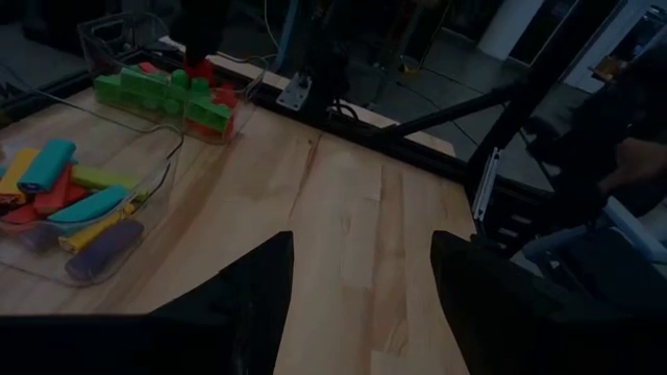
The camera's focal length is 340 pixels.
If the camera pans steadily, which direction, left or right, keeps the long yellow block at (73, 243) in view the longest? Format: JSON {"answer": "left"}
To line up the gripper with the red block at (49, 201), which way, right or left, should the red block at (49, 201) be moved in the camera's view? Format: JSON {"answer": "right"}
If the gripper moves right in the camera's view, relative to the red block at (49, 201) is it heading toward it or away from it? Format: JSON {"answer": "away from it"}
